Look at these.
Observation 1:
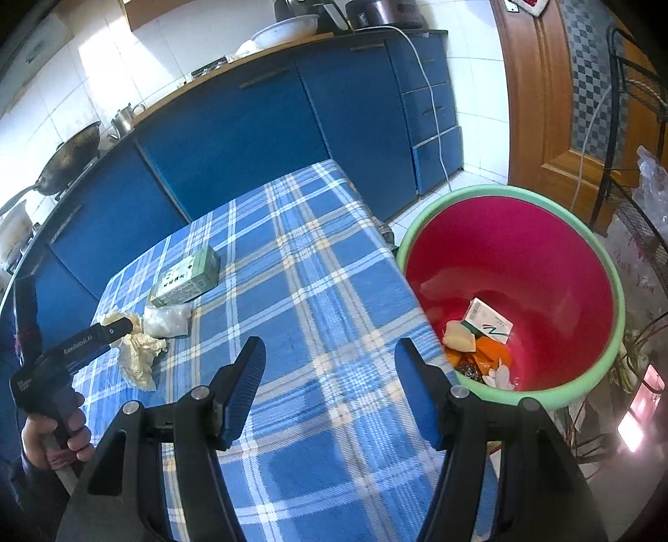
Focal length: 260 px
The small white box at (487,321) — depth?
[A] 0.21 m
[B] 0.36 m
[B] 0.36 m

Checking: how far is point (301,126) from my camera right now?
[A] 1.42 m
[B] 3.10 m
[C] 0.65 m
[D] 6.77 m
[C] 0.65 m

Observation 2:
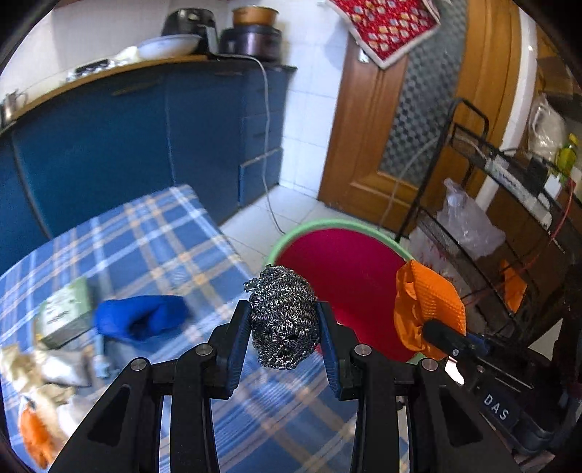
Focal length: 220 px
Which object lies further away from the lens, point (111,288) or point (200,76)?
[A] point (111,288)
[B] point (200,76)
[B] point (200,76)

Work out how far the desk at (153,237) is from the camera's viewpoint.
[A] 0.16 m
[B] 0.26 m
[B] 0.26 m

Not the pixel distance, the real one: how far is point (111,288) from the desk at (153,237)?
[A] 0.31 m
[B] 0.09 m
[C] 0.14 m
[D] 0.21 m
[B] 0.09 m

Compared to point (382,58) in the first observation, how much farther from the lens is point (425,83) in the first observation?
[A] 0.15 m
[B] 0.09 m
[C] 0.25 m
[A] 0.15 m

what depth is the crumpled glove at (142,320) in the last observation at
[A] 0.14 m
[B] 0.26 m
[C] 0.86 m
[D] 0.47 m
[A] 0.14 m

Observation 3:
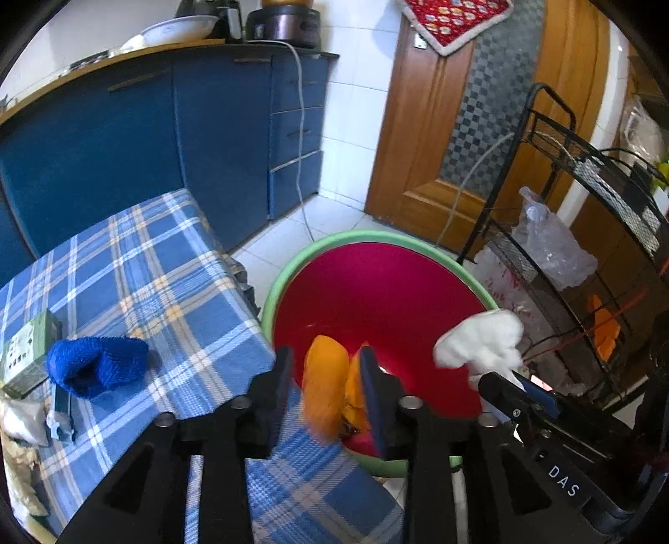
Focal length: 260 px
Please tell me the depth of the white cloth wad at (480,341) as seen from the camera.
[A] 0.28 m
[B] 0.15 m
[B] 0.15 m

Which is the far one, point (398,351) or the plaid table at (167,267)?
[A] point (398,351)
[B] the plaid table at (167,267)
[A] point (398,351)

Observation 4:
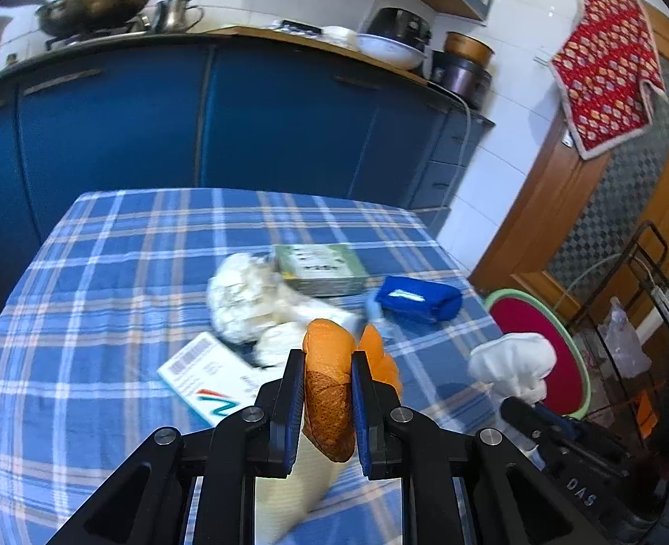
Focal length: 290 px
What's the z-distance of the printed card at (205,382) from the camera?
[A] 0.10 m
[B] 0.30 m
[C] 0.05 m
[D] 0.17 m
[D] 0.17 m

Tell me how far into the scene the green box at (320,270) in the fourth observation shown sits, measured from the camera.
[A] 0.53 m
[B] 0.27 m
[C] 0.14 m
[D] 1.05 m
[B] 0.27 m

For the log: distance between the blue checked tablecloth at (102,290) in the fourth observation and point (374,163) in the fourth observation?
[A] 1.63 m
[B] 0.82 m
[B] 0.82 m

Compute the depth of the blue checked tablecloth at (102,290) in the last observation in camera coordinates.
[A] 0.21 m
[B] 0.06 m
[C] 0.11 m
[A] 0.21 m

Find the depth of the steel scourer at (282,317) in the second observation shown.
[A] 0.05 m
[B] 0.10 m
[B] 0.10 m

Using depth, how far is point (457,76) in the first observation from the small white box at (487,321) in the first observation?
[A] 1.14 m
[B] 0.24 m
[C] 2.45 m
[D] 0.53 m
[A] 1.14 m

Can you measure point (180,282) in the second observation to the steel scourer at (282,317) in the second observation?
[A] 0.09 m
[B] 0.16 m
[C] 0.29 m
[B] 0.16 m

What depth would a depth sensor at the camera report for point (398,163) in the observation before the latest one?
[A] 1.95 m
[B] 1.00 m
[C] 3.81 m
[B] 1.00 m

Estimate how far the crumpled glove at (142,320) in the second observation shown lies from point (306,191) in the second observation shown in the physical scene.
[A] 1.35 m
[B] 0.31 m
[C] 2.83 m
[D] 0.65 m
[A] 1.35 m

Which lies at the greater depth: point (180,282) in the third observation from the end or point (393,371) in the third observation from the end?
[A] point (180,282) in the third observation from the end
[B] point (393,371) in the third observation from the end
[A] point (180,282) in the third observation from the end

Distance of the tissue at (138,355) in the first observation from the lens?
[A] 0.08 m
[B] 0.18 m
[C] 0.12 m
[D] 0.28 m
[B] 0.18 m

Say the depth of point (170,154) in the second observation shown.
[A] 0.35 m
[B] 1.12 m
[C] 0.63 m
[C] 0.63 m

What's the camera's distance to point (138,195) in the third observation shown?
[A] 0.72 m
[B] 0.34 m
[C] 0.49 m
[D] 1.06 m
[C] 0.49 m

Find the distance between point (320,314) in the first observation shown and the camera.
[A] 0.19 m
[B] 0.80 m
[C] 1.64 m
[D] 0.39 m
[A] 0.19 m

